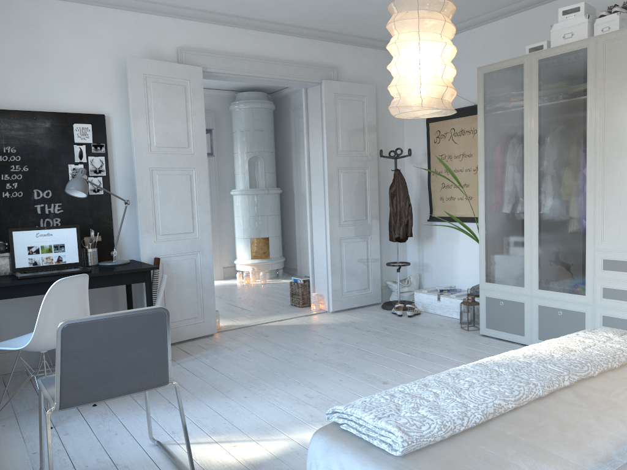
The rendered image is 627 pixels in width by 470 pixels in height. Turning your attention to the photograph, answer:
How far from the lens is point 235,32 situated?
16.0 ft

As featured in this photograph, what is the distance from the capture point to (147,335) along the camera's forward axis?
2.18 m

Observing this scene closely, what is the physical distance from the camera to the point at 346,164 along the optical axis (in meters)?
5.57

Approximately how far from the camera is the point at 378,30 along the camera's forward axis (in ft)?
17.7

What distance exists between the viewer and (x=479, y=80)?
431 cm

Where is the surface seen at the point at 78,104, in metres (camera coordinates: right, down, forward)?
(-1.82, -1.08, 4.19)

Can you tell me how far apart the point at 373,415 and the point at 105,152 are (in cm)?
350

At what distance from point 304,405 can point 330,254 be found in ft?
8.26

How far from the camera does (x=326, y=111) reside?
5392 mm

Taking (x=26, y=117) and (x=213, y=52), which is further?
(x=213, y=52)

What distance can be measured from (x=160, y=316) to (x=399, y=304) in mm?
3446

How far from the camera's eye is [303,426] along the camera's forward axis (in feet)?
9.43

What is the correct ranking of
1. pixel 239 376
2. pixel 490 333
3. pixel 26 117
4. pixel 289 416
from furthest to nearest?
pixel 490 333 > pixel 26 117 > pixel 239 376 > pixel 289 416

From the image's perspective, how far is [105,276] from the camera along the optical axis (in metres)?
3.67

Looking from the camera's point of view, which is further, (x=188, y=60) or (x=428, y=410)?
(x=188, y=60)

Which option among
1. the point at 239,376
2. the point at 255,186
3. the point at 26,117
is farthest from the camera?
the point at 255,186

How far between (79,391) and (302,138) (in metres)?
6.21

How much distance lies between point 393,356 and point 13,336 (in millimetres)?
2825

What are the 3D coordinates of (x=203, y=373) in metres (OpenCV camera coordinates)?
(-0.77, 0.90, 3.82)

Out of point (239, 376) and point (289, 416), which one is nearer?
point (289, 416)

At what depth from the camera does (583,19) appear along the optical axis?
3.73 metres

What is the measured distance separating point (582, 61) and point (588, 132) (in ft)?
11.4

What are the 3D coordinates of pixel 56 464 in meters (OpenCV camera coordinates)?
(-1.21, 1.03, 2.55)
